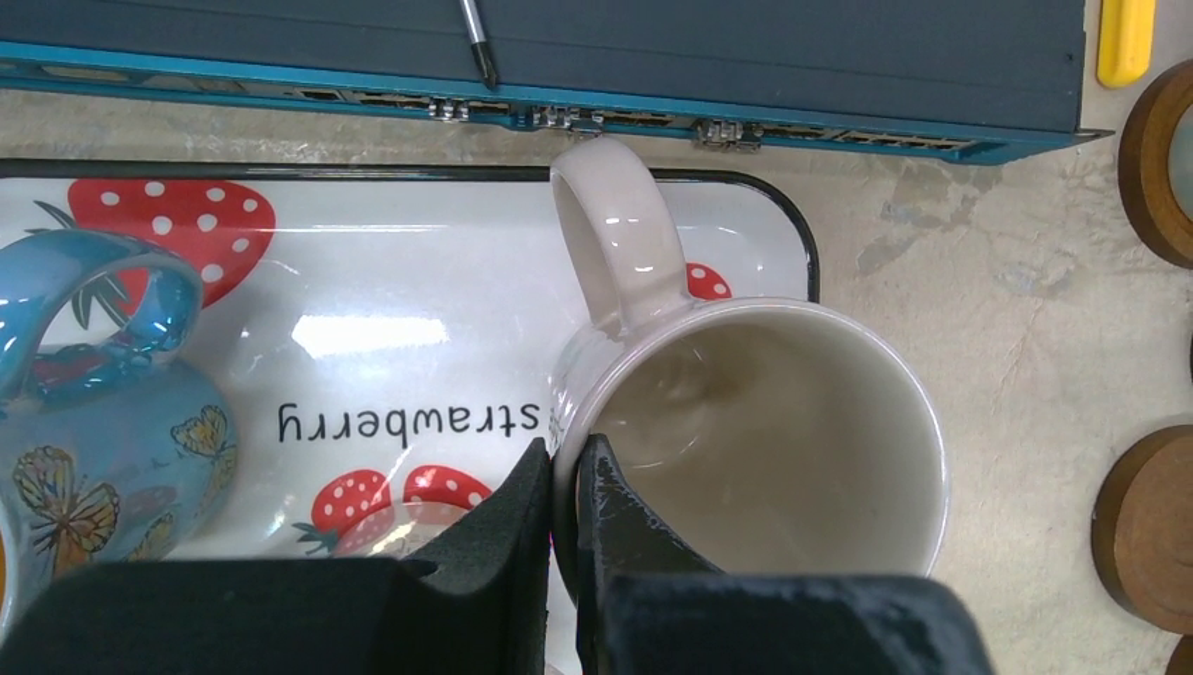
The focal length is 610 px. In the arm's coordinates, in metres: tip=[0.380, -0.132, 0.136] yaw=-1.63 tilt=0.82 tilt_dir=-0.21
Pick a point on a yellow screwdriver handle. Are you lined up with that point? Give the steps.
Yellow screwdriver handle: at (1126, 35)
Where the gripper would land if it went straight down: (543, 395)
Offset right in the image ≈ 0.273 m
Offset up in the image ≈ 0.170 m
Image right, in the arm's axes = (cos(yaw), sin(yaw)) = (cos(-1.63), sin(-1.63)) = (-0.059, -0.998)
Image up, in the arm's axes = (-sin(yaw), cos(yaw)) = (0.998, -0.059)
Move = offset right × image right + offset up × image up = 0.273 × (-0.059, -0.998) + 0.170 × (0.998, -0.059) = (0.154, -0.282) m
New position = tip + move = (0.380, -0.132) + (0.154, -0.282) = (0.534, -0.414) m
Distance to move = √(0.154² + (-0.282)²) = 0.321 m
Lined up (within 0.02 m)? 0.321 ≥ 0.02, so no
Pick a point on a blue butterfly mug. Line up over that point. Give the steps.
Blue butterfly mug: at (99, 422)
Where the gripper would land if it went straight down: (543, 395)
Offset right in the image ≈ -0.130 m
Offset up in the image ≈ 0.001 m
Image right, in the arm's axes = (cos(yaw), sin(yaw)) = (cos(-1.63), sin(-1.63)) = (-0.059, -0.998)
Image up, in the arm's axes = (-sin(yaw), cos(yaw)) = (0.998, -0.059)
Move = offset right × image right + offset up × image up = -0.130 × (-0.059, -0.998) + 0.001 × (0.998, -0.059) = (0.009, 0.130) m
New position = tip + move = (0.380, -0.132) + (0.009, 0.130) = (0.389, -0.002) m
Distance to move = √(0.009² + 0.130²) = 0.130 m
Lined up already (within 0.02 m)? 0.130 ≥ 0.02, so no
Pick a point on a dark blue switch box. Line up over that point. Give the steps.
Dark blue switch box: at (788, 56)
Where the gripper would land if it went straight down: (543, 395)
Offset right in the image ≈ 0.089 m
Offset up in the image ≈ 0.133 m
Image right, in the arm's axes = (cos(yaw), sin(yaw)) = (cos(-1.63), sin(-1.63)) = (-0.059, -0.998)
Image up, in the arm's axes = (-sin(yaw), cos(yaw)) = (0.998, -0.059)
Move = offset right × image right + offset up × image up = 0.089 × (-0.059, -0.998) + 0.133 × (0.998, -0.059) = (0.127, -0.097) m
New position = tip + move = (0.380, -0.132) + (0.127, -0.097) = (0.507, -0.229) m
Distance to move = √(0.127² + (-0.097)²) = 0.160 m
Lined up already (within 0.02 m)? 0.160 ≥ 0.02, so no
